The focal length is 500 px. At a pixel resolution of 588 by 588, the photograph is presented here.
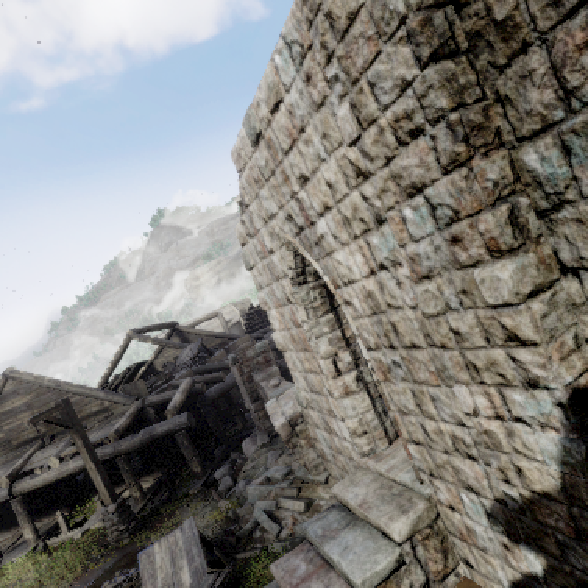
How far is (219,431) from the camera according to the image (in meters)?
20.4

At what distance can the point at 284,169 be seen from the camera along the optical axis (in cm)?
699

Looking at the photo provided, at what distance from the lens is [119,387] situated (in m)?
34.7

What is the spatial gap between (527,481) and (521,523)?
25.5 inches

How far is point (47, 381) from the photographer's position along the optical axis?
71.4 ft

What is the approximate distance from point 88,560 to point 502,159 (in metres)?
17.6

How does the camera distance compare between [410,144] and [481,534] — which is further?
[481,534]

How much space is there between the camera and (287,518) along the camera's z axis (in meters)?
11.6

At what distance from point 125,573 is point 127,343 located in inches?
728

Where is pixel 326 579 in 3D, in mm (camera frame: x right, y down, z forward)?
(511, 4180, 7244)

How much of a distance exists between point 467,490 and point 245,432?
1630cm

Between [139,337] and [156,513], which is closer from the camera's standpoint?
[156,513]

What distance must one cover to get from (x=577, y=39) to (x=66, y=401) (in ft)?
55.4

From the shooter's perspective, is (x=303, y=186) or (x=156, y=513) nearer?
(x=303, y=186)

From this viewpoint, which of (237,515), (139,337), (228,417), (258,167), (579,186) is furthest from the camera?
(139,337)

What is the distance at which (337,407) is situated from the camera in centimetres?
918

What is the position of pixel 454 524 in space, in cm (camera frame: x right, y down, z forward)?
(220, 316, 651)

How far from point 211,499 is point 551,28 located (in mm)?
16365

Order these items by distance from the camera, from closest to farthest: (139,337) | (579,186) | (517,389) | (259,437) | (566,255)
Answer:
(579,186), (566,255), (517,389), (259,437), (139,337)

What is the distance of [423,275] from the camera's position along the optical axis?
4.15m

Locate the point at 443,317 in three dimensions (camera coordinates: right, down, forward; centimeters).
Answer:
(129, 20, 411)

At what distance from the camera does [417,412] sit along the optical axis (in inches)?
244

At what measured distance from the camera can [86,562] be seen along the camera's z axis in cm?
1589
